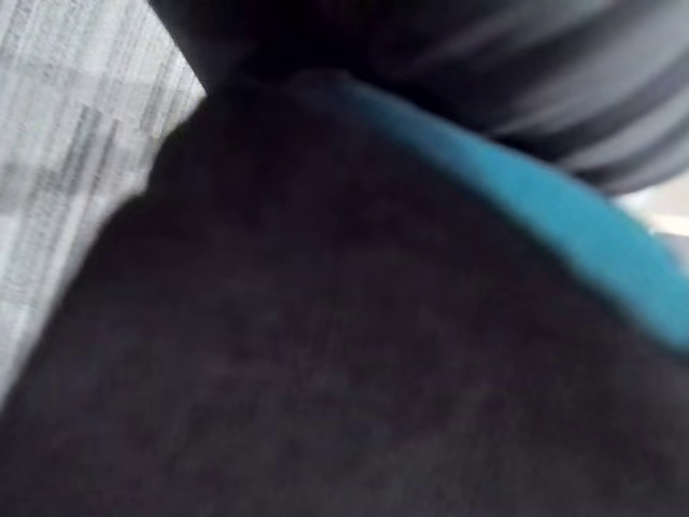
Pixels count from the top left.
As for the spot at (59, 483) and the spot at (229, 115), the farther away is the spot at (229, 115).
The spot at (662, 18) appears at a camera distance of 7.5 centimeters.
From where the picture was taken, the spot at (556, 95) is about 6.9 centimeters away.
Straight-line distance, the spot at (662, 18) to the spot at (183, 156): 11.6 centimeters.
